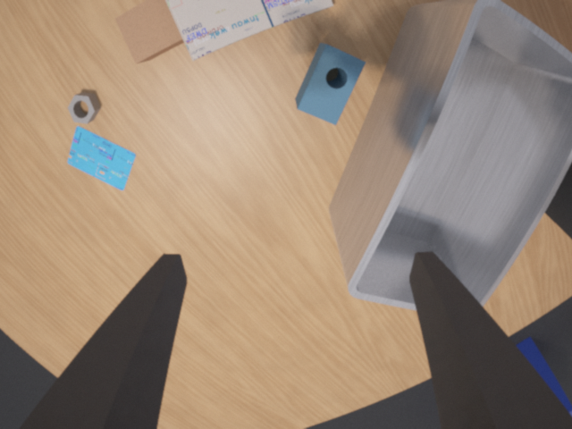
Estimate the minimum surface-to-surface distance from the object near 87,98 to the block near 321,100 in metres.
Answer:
0.223
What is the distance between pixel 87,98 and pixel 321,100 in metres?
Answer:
0.256
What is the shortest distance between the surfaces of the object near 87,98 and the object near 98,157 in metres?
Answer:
0.010
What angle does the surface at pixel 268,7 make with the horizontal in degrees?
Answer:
20
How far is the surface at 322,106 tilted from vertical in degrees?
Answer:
90
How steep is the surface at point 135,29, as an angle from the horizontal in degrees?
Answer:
0
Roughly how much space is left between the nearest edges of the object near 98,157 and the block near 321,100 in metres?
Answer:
0.195
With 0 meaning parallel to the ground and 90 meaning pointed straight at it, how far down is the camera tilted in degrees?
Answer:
62
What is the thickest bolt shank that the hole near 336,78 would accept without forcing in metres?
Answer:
0.020
